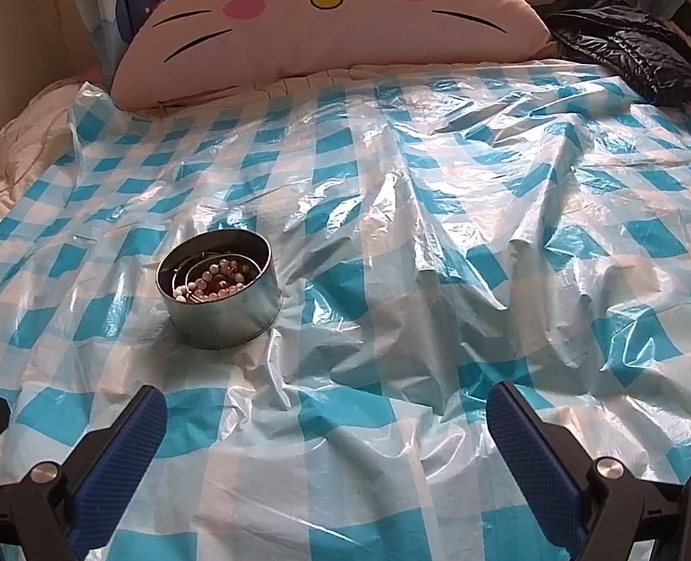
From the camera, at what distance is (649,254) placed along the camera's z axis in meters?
0.275

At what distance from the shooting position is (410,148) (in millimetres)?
513

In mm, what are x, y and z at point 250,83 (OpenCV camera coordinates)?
(-227, -478, 850)

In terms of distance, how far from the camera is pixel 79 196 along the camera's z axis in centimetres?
55.5

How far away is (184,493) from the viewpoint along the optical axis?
0.184 meters

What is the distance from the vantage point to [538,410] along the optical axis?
20.4 centimetres

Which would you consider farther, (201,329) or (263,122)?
(263,122)

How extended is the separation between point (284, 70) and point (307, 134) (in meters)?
0.352

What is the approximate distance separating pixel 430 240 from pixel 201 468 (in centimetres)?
22.6

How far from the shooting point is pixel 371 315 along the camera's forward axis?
0.906 feet

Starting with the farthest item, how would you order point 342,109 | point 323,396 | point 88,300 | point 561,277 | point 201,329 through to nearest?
point 342,109
point 88,300
point 201,329
point 561,277
point 323,396

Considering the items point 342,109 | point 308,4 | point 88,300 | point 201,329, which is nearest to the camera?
point 201,329

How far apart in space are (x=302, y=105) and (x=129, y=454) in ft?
2.487

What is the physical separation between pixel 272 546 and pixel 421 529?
0.232ft

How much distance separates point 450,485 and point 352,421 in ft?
0.213

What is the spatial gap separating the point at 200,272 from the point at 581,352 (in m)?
0.301

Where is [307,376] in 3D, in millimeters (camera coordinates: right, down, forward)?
(-26, 65, 260)

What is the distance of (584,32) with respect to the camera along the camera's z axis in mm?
691

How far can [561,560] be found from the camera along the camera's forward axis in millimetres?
131

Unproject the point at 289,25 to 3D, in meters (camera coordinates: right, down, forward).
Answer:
(-0.120, -0.582, 0.758)

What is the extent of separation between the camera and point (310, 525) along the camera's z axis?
0.162 metres

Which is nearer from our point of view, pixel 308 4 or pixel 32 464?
pixel 32 464

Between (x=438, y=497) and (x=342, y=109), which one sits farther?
(x=342, y=109)
